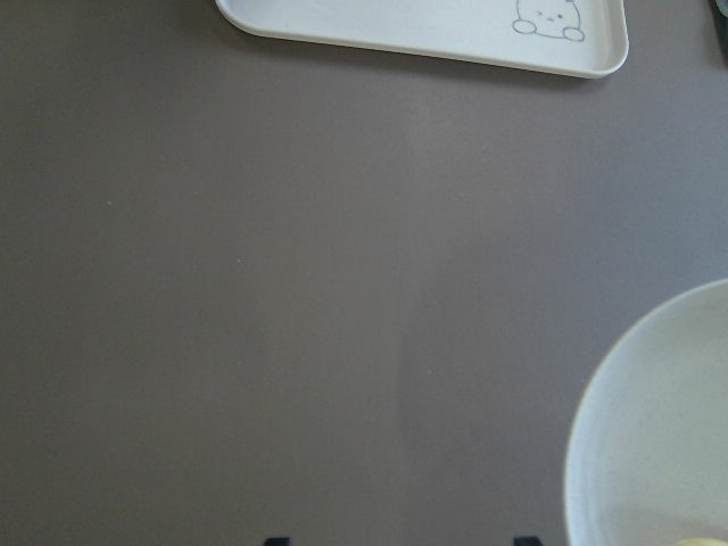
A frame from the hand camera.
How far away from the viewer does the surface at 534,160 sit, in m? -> about 0.374 metres
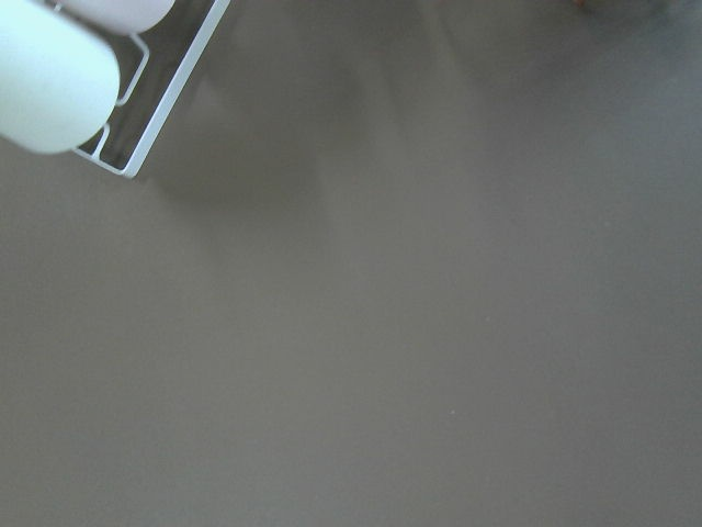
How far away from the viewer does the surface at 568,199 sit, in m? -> about 0.343 metres
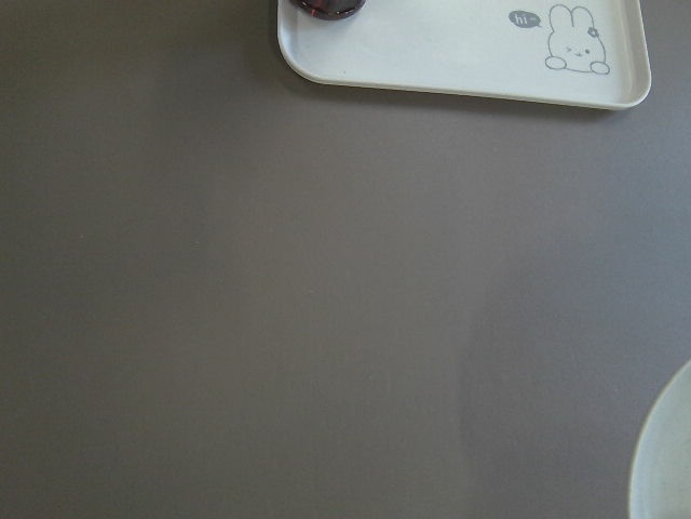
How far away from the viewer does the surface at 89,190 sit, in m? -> about 0.325 metres
